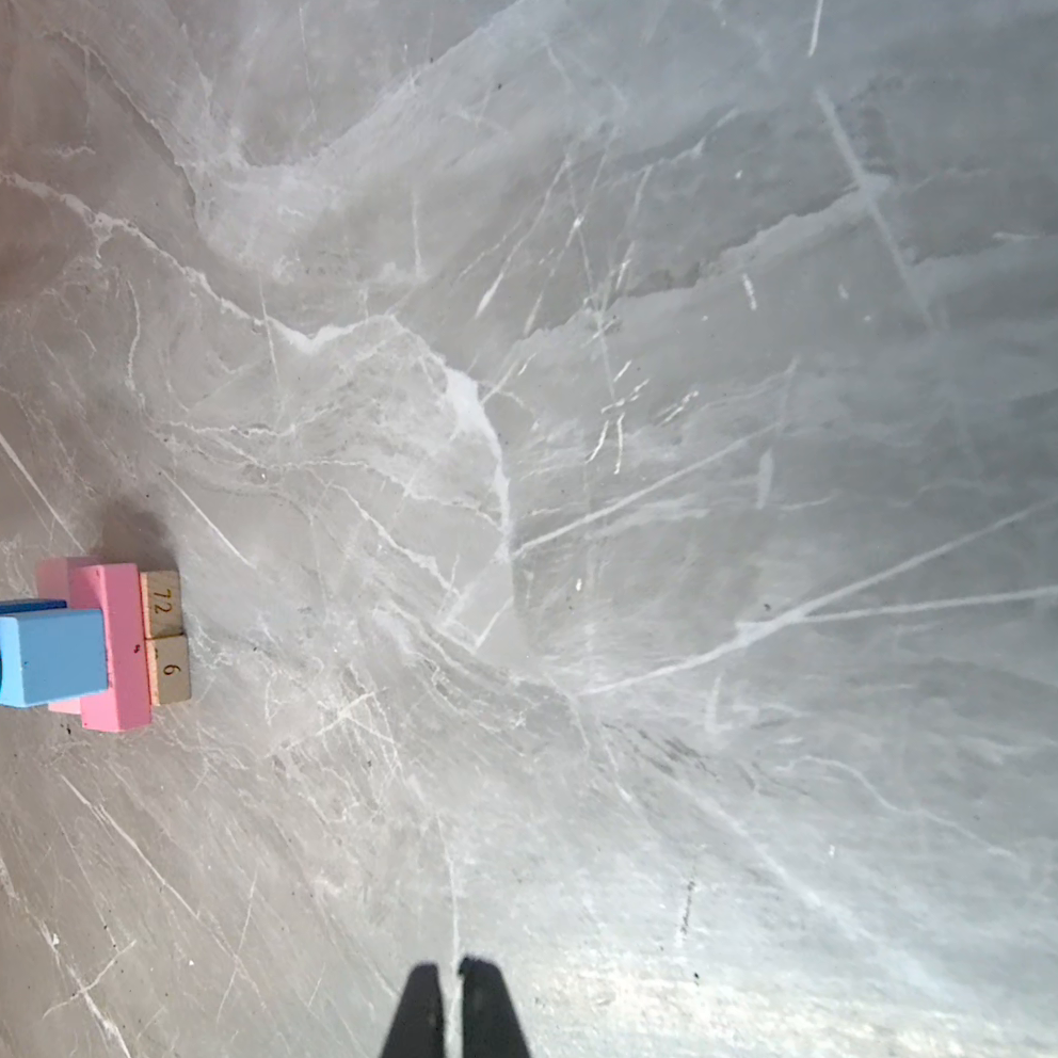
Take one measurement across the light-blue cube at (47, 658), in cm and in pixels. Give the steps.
Physical size ~ 3.0 cm
Opposite edges: (43, 611), (51, 701)
Size in pixels = sqrt((51 - 43)**2 + (701 - 611)**2) = 90 px
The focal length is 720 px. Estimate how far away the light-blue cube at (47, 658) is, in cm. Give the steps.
Distance = focal length * physical size / size in pixels = 720 * 3.0 / 90 = 24.0 cm
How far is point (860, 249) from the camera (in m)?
0.14
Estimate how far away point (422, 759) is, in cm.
21.8
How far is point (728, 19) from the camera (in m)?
0.15
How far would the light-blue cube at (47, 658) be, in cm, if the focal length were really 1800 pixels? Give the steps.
Distance = focal length * physical size / size in pixels = 1800 * 3.0 / 90 = 60.0 cm
